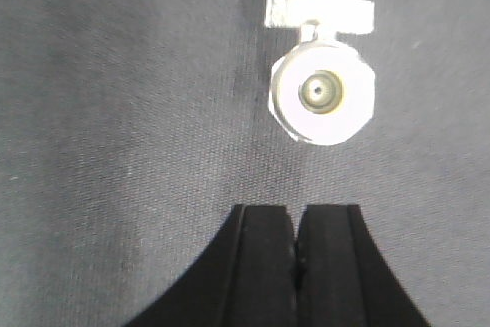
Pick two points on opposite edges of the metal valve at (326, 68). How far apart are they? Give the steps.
Actual span ≈ 3.9 cm
Endpoints: (272, 70), (370, 68)
Span in the image = √((370 − 272)² + (70 − 68)²) = 98 px
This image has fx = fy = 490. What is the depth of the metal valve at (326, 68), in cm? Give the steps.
Depth = focal length × actual span / span in the image = 490 × 3.9 / 98 = 19.5 cm
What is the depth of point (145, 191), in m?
0.268
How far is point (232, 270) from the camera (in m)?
0.084
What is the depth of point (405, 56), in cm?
27.1
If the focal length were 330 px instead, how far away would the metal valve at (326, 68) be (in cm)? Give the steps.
Depth = focal length × actual span / span in the image = 330 × 3.9 / 98 = 13.1 cm
